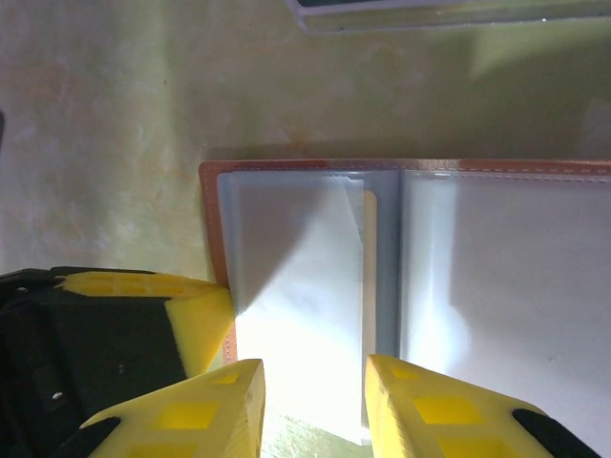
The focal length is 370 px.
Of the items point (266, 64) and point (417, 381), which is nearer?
point (417, 381)

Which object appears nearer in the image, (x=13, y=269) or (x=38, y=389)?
(x=38, y=389)

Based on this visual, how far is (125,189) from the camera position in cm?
19.2

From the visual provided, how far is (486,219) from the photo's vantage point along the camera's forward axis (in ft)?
0.32

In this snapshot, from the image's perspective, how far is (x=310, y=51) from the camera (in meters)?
0.13

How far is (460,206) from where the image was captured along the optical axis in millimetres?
101

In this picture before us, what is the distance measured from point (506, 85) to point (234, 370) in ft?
0.33

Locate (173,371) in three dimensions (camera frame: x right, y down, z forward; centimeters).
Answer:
(-4.7, 4.9, 12.8)

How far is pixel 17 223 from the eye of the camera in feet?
0.86

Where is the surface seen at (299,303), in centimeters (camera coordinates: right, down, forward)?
(-0.3, 2.7, 13.3)

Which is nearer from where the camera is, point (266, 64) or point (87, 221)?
point (266, 64)

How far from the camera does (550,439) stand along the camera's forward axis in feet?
0.18

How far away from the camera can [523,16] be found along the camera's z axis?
9.5 cm

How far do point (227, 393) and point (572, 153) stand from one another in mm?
102

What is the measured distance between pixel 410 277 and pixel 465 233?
0.02 meters

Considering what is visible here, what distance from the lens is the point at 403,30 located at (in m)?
0.11

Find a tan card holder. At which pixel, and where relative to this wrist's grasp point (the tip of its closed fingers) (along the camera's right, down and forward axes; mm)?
[477, 277], offset (45, -23, 10)
